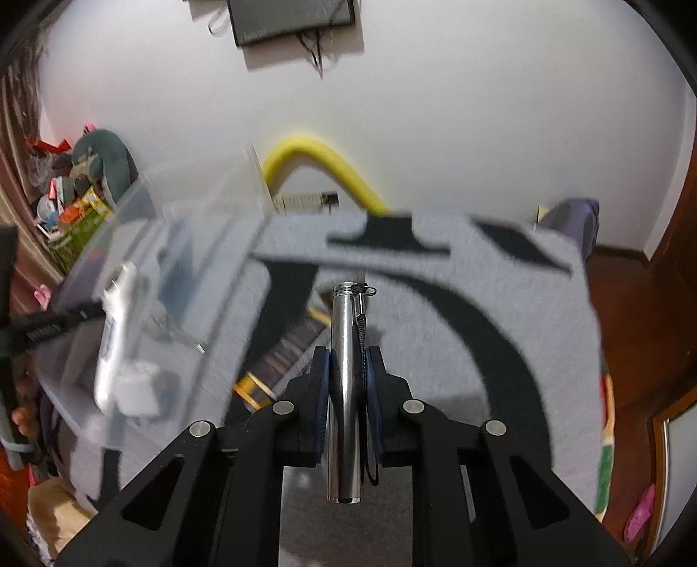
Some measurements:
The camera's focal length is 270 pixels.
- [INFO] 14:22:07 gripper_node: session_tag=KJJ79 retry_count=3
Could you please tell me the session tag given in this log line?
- It is KJJ79.
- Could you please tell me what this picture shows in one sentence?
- A black gripper holds a shiny metal cylinder upright above a grey and black patterned cloth, with a clear plastic container to the left.
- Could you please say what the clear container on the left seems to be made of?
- It seems to be made of transparent plastic.
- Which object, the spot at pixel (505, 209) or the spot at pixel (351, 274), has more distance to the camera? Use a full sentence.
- Of the spot at pixel (505, 209) and the spot at pixel (351, 274), the one sitting further away is the spot at pixel (505, 209).
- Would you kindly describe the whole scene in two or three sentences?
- The view is of an indoor room with a pale wall and a large surface covered in grey fabric with bold black shapes. A clear container with white items sits on the left, near a pile of colourful things, and a curved yellow object stands towards the back. In the foreground, two black jaws grip a slim silvery cylinder.
